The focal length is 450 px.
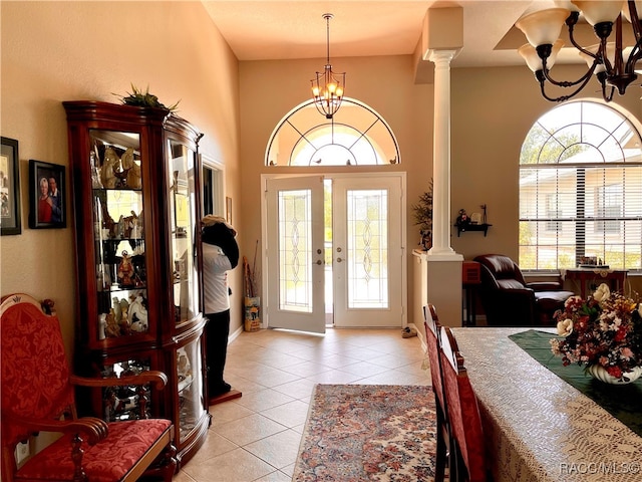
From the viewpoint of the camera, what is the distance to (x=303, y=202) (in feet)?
19.2

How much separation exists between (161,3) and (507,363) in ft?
11.7

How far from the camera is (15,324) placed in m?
1.81

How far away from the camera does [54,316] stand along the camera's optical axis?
6.75 feet

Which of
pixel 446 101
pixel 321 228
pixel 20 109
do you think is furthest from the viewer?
pixel 321 228

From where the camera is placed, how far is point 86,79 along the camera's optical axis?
8.28 feet

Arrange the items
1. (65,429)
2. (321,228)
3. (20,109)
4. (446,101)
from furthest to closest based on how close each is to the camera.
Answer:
1. (321,228)
2. (446,101)
3. (20,109)
4. (65,429)

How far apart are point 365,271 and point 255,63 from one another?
10.4ft

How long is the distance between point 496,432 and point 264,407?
233 cm

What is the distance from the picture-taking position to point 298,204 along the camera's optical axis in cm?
590

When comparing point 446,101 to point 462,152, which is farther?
point 462,152

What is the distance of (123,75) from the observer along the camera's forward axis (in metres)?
2.95

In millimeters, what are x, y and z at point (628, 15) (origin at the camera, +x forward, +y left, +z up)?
(2332, -1602, 1173)

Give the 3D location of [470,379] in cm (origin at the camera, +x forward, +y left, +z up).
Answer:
(187, -63, -58)

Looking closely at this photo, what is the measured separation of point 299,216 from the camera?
19.4ft

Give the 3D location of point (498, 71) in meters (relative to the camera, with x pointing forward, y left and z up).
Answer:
(6.17, -2.44, 2.33)

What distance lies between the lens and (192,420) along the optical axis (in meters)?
2.89

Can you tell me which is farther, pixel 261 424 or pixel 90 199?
pixel 261 424

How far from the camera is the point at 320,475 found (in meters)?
2.52

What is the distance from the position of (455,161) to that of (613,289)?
8.95ft

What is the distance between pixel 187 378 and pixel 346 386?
5.00 feet

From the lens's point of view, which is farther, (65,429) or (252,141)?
(252,141)

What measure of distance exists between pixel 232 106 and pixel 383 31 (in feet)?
6.79
